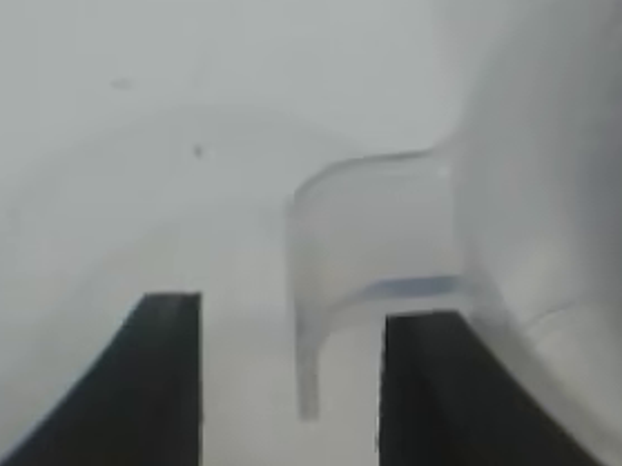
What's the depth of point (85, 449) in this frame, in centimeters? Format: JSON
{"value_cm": 8.9}
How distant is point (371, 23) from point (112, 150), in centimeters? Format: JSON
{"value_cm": 5.8}
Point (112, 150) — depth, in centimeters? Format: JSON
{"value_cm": 21.8}
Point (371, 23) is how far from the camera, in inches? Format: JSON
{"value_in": 9.1}
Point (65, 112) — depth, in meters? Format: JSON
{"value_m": 0.224}
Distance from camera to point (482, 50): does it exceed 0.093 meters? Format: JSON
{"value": true}
